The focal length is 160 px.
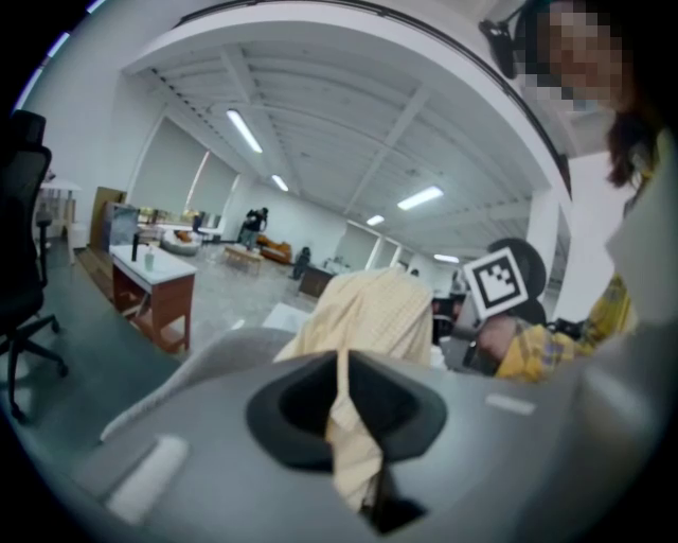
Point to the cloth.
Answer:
(348,423)

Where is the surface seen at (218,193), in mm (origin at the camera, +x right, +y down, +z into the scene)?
(-3693, -2381, 3891)

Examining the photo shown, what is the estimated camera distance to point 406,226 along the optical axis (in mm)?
4366

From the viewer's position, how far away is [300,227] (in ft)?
15.577

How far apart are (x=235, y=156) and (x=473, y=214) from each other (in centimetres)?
621.3

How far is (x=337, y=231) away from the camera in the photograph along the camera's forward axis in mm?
4798

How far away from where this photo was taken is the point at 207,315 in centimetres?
155.3

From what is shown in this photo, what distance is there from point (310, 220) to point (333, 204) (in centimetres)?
83.0

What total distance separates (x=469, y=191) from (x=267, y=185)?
523.1 cm

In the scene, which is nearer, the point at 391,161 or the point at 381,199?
the point at 391,161

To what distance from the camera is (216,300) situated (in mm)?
1920

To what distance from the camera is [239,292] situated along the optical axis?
8.078ft

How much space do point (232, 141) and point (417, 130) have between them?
4219 millimetres

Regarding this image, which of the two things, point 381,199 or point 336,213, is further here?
point 336,213

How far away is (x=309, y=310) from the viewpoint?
2953 millimetres

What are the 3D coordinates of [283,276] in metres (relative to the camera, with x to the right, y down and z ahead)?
(-1.559, 0.128, 4.246)

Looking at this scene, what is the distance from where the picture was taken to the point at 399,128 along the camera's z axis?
1335mm

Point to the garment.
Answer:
(370, 312)

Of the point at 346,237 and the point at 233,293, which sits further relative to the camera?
the point at 346,237
